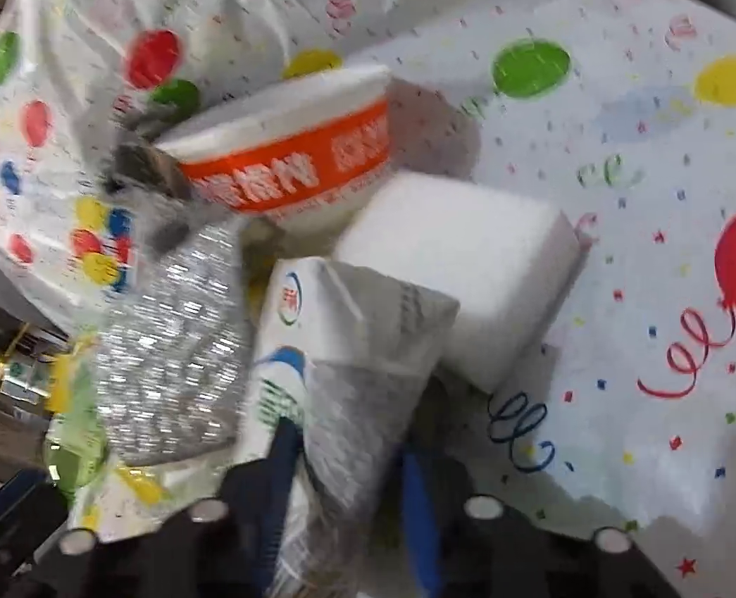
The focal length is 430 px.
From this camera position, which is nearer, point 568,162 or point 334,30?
point 568,162

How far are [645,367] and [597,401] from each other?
0.02 metres

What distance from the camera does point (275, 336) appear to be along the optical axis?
0.470ft

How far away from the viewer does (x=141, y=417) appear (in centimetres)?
17.0

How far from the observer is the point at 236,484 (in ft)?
0.27

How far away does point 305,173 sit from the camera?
7.96 inches

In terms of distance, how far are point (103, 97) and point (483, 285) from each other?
312mm

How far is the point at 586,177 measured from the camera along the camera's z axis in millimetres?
174

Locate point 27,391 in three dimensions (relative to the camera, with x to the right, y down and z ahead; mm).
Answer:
(-1177, 305, 1138)

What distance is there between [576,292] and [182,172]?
0.639 feet

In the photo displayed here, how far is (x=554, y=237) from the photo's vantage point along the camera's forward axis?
0.14 meters

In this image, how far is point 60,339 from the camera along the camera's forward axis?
1.36 m

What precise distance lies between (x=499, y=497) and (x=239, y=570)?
9.7 centimetres

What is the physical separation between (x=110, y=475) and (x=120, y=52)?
365 mm

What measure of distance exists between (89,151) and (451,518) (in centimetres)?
37.2

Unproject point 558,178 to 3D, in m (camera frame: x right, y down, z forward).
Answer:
(0.089, -0.057, 0.185)

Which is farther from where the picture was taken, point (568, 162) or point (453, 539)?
point (568, 162)

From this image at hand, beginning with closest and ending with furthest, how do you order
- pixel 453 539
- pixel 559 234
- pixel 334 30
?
pixel 453 539 < pixel 559 234 < pixel 334 30

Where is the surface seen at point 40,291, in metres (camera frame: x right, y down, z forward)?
(-0.398, -0.015, 0.421)

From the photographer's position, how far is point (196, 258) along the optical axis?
0.17 metres

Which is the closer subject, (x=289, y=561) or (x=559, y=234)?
(x=289, y=561)

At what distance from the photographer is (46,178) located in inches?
12.28

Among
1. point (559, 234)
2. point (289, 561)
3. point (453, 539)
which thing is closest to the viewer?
point (453, 539)
